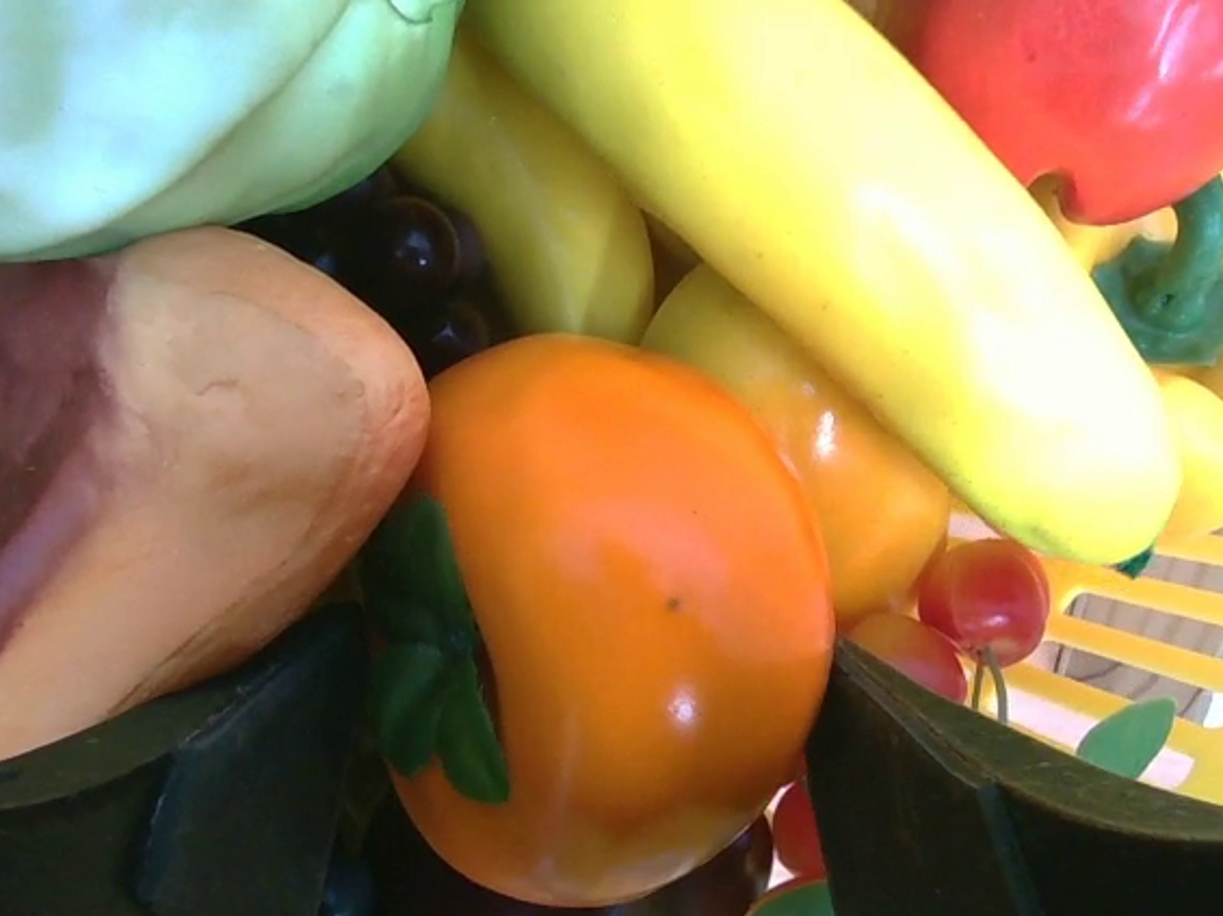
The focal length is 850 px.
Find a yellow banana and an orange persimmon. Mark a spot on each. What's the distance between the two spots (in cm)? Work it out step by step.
Yellow banana: at (851, 239), depth ≈ 10.5 cm
Orange persimmon: at (624, 607), depth ≈ 10.0 cm
Difference across the image ≈ 5.4 cm
Depth difference = 10.5 - 10.0 = 0.5 cm
Distance = sqrt(difference across the image^2 + depth difference^2) = sqrt(5.4^2 + 0.5^2) = 5.4 cm
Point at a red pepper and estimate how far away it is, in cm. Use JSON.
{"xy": [1111, 87], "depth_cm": 10.7}
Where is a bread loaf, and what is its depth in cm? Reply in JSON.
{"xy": [137, 477], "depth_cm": 9.1}
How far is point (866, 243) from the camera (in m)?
0.10
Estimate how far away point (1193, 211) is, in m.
0.13
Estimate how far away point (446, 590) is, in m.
0.11
